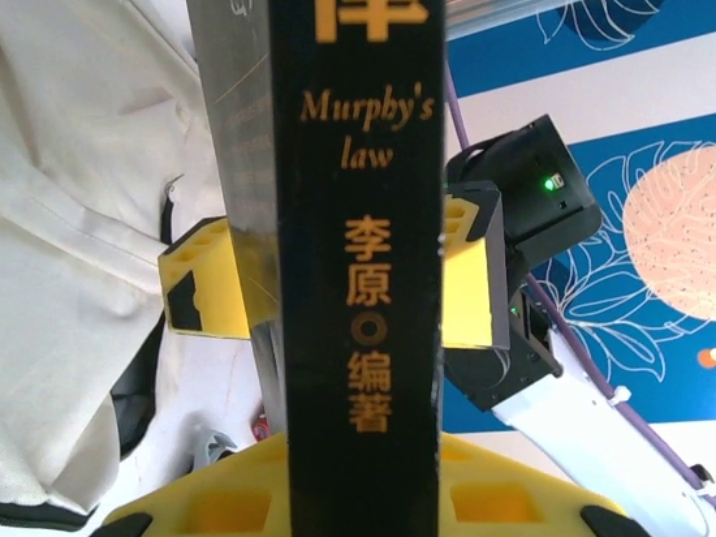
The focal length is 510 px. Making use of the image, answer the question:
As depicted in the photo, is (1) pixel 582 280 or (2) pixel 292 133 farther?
(1) pixel 582 280

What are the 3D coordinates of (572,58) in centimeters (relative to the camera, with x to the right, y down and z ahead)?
(31.9, -31.4, 75.6)

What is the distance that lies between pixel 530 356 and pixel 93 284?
0.28 m

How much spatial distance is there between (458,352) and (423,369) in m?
0.26

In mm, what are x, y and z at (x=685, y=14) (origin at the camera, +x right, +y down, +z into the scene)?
(458, -355, 707)

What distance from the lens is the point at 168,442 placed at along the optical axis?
44.5cm

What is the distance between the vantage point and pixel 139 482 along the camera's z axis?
0.41m

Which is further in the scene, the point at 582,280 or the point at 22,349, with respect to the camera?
the point at 582,280

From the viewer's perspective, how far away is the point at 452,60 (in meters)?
0.81

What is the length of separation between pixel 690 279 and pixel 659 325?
7.6cm

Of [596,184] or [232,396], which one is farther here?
[596,184]

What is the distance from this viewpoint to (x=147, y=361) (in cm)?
40.3

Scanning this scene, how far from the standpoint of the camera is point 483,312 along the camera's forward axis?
15.8cm

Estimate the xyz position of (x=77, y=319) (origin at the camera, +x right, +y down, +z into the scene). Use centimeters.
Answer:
(-17.7, 3.2, 32.1)

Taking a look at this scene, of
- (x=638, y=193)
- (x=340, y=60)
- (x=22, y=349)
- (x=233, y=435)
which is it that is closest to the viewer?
(x=340, y=60)

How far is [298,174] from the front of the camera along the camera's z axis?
0.04 m

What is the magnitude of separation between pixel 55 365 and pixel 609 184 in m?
0.72

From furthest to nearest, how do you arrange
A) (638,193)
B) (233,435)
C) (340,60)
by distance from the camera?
(638,193) > (233,435) > (340,60)

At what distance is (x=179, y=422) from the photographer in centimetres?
46.1

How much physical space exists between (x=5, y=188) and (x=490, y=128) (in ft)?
2.20

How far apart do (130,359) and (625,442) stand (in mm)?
339

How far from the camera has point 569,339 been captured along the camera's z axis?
357 millimetres

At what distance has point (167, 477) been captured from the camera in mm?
437
